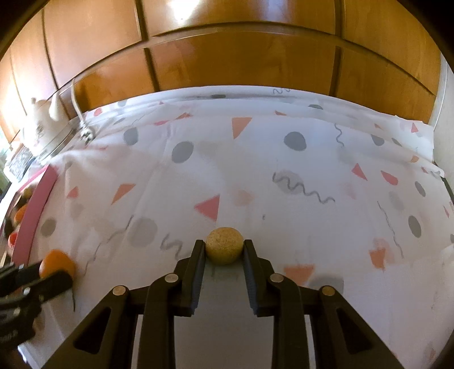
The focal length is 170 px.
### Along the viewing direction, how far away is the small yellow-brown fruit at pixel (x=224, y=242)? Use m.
I'd estimate 0.109 m.

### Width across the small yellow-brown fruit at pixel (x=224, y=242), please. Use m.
Just about 0.025 m.

